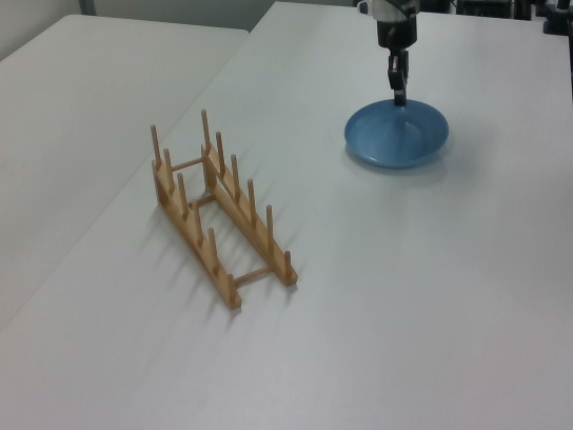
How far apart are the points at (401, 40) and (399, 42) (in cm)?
0.6
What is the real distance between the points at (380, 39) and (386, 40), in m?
0.015
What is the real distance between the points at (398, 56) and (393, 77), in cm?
4.1
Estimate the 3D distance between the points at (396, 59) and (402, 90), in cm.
7.7
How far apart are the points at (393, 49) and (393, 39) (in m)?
0.019
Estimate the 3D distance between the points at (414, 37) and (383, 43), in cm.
5.9
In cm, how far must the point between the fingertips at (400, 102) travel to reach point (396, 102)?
1.8
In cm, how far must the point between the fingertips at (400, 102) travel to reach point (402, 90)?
3.7
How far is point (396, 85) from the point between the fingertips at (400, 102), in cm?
6.0
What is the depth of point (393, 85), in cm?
127.9
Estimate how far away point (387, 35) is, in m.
1.241
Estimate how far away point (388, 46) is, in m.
1.250
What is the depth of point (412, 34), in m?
1.238
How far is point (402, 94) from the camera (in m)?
1.304
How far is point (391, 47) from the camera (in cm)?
124.7
